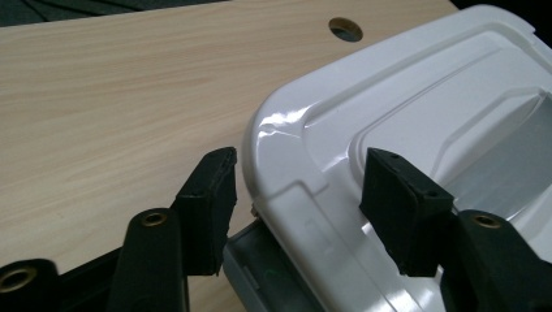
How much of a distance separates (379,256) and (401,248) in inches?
0.62

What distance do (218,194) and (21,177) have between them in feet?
0.71

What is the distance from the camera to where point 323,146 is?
0.12 m

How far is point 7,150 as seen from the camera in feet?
0.71

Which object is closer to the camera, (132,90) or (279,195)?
(279,195)

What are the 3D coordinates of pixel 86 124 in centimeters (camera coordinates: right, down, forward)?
(-16.1, -2.7, 23.9)

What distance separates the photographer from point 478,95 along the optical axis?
18.3 cm

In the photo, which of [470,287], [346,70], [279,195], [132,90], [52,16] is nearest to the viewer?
[470,287]

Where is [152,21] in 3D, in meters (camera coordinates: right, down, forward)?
(-0.137, -0.150, 0.312)

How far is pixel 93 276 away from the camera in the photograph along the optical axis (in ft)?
0.21

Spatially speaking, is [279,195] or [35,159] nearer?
[279,195]

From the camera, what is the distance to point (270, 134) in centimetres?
10.0

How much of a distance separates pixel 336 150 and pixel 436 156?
0.234ft

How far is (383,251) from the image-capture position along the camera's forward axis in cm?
9.4

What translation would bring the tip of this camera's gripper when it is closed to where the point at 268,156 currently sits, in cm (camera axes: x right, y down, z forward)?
(-1.2, -0.7, -1.7)

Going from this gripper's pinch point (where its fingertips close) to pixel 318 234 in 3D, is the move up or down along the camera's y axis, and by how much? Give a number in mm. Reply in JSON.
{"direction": "down", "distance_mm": 18}

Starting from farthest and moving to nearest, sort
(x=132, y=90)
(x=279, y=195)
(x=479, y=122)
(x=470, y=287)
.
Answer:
(x=132, y=90) → (x=479, y=122) → (x=279, y=195) → (x=470, y=287)

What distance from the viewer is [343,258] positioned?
89mm

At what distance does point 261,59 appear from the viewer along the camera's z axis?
321 millimetres

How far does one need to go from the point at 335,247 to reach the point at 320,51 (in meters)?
0.31

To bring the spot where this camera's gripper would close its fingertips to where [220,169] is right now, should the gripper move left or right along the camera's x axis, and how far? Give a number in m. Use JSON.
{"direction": "left", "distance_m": 0.027}

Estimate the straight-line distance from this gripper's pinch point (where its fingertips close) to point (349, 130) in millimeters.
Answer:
36

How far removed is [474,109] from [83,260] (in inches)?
10.90

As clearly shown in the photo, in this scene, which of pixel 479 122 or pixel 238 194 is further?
pixel 238 194

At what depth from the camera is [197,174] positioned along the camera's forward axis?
0.08 metres

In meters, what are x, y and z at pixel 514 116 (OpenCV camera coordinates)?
(0.160, -0.027, 0.188)

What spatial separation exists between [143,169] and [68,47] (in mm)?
155
